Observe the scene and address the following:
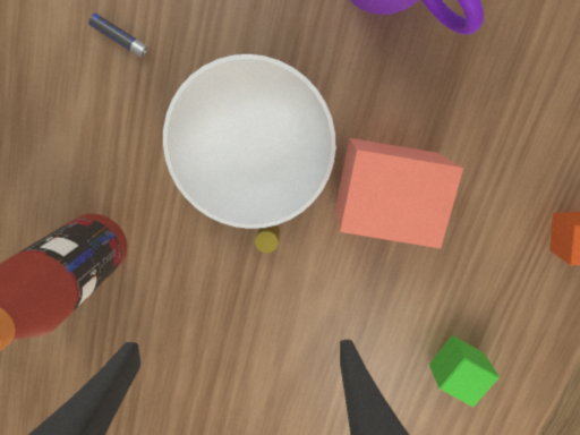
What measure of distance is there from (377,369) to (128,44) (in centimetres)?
35.0

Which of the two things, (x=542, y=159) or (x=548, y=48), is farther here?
(x=542, y=159)

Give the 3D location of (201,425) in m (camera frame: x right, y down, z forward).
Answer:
(-0.089, 0.208, 0.449)

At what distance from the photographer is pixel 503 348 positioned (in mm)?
409

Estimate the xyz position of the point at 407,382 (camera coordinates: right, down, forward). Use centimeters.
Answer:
(11.1, 15.5, 42.4)

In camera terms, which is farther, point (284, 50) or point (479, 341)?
point (479, 341)

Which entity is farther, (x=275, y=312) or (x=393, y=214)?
(x=275, y=312)

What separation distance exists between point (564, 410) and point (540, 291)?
1.011 m

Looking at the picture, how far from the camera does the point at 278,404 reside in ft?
1.435

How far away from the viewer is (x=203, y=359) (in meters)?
0.426

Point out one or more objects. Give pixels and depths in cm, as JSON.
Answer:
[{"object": "bottle", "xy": [57, 275], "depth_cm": 29.3}, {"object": "cap", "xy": [267, 238], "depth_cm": 36.0}, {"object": "battery", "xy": [118, 35], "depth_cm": 33.3}, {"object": "block", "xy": [397, 193], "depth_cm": 30.6}, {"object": "bowl", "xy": [249, 141], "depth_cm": 35.9}]

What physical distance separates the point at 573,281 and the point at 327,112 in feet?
0.859

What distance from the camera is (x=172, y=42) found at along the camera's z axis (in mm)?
343

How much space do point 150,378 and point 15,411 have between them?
0.488 feet

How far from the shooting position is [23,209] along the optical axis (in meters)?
0.389

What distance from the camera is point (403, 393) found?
16.83 inches

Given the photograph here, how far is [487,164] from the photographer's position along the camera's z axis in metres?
0.360

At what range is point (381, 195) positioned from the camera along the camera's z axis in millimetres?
307
